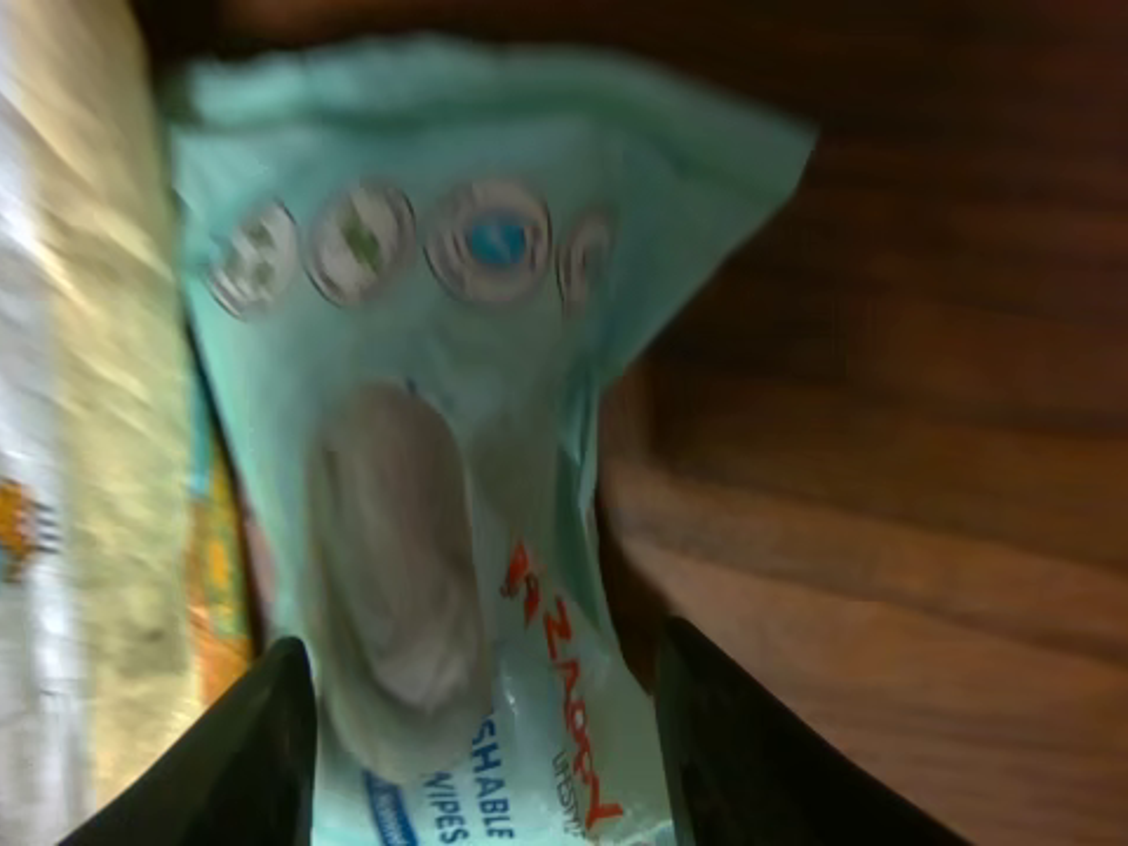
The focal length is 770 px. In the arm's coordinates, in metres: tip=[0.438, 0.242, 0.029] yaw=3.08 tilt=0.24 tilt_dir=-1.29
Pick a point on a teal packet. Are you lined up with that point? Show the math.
Teal packet: at (468, 207)
Spot straight below the gripper: (463, 699)
Offset right in the picture: about -0.001 m
Offset up in the picture: about 0.059 m
Picture right, in the arm's axes = (cos(yaw), sin(yaw)) = (cos(3.08), sin(3.08)) = (-0.998, 0.062)
Picture up, in the arm's axes = (-sin(yaw), cos(yaw)) = (-0.062, -0.998)
Move = offset right * picture right + offset up * picture up = -0.001 * (-0.998, 0.062) + 0.059 * (-0.062, -0.998) = (-0.003, -0.059) m
Target = tip + move = (0.438, 0.242) + (-0.003, -0.059) = (0.435, 0.183) m
Distance to move = sqrt((-0.003)^2 + (-0.059)^2) = 0.059 m
Lined up (within 0.02 m)? 0.059 >= 0.02, so no
